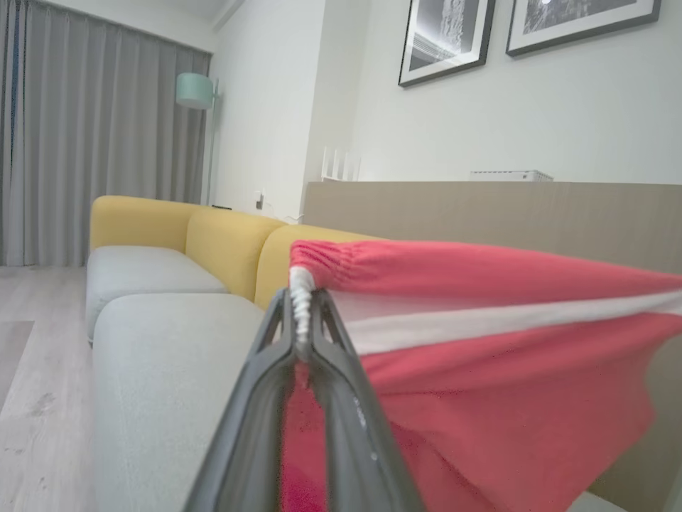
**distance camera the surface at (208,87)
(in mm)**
2685 millimeters

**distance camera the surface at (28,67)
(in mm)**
2336 millimeters

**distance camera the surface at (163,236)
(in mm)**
2295 millimeters

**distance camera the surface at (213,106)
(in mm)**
3028 millimeters

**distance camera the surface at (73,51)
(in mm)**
2499 millimeters

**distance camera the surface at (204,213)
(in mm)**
2185 millimeters

